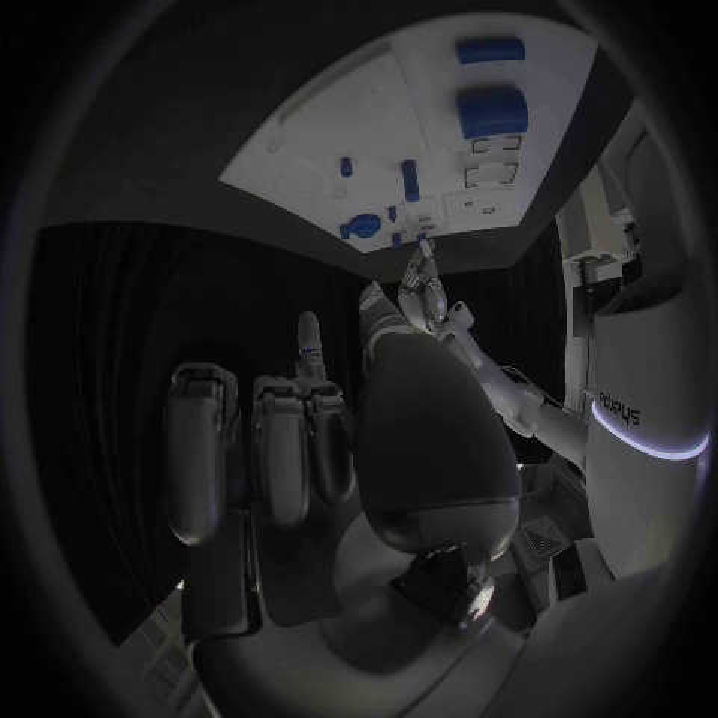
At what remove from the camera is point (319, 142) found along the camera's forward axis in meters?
0.152

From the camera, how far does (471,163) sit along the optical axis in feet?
0.550

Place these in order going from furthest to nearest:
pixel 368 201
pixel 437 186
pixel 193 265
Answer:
pixel 193 265
pixel 368 201
pixel 437 186

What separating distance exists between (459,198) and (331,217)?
219 mm

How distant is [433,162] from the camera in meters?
0.194

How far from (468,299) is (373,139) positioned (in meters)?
1.322

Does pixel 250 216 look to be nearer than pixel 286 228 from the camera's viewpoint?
Yes

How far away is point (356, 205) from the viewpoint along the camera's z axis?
11.52 inches

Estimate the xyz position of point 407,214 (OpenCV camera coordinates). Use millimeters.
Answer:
(96, -207, 318)

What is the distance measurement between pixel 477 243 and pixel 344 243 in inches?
13.70

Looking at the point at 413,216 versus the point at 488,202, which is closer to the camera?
the point at 488,202

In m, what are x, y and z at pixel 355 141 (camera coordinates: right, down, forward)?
(0.001, -0.173, 0.155)

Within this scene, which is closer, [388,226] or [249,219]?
[249,219]

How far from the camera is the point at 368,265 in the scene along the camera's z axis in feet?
2.032

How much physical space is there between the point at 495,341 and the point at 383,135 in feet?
4.657

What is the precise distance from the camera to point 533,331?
1.056 metres

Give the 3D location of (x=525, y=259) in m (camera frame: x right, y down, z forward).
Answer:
(1.177, -0.546, 1.015)

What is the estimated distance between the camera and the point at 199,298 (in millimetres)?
628

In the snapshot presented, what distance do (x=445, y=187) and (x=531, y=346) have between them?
1382mm

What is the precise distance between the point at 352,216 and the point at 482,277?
126.4 cm

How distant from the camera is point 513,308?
1.111 meters

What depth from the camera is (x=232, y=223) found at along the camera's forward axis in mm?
284

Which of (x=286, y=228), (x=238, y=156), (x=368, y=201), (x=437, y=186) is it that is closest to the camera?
(x=238, y=156)
